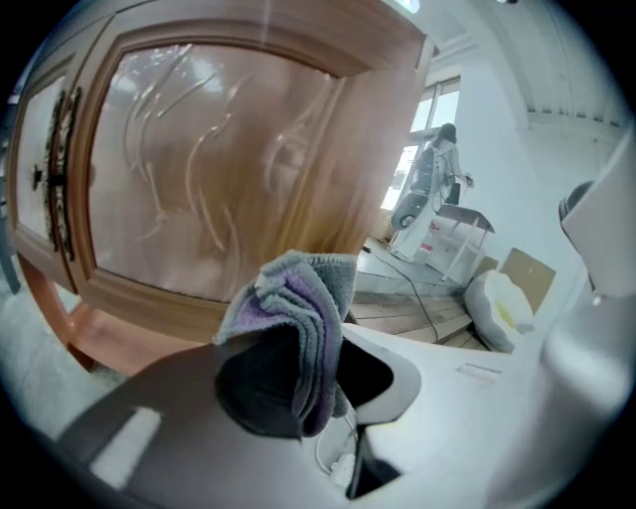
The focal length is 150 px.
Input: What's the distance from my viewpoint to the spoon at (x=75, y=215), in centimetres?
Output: not in this picture
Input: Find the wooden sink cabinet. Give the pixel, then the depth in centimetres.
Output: (x=219, y=168), 7.3 cm
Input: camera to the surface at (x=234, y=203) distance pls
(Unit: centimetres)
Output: 8.4 cm
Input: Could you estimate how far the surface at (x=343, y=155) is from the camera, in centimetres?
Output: 8.3 cm
